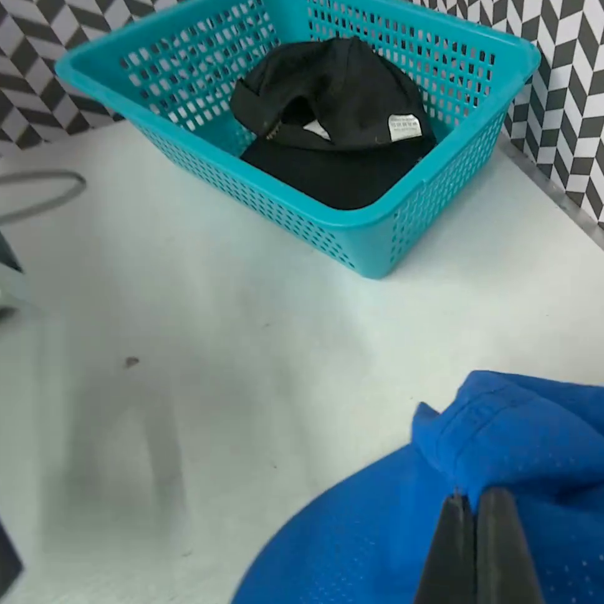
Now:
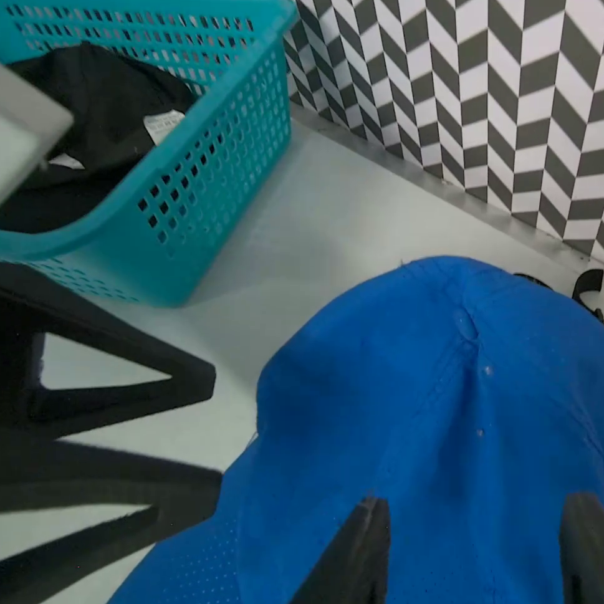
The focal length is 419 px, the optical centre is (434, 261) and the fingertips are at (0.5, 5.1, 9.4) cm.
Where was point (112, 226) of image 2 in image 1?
[382, 220]
